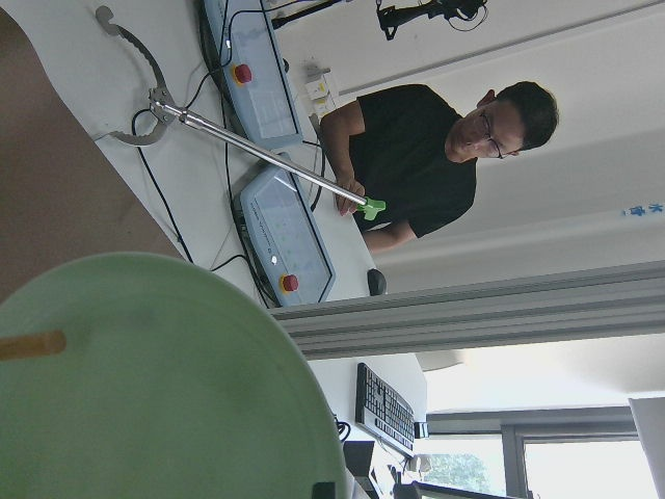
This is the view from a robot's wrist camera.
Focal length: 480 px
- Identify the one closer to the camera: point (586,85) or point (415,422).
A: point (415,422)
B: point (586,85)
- A: point (415,422)
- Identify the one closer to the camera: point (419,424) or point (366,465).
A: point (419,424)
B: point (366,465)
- B: point (366,465)
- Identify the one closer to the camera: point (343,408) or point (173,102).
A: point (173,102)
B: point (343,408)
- A: point (173,102)
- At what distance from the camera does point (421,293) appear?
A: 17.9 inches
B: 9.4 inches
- A: 17.9 inches
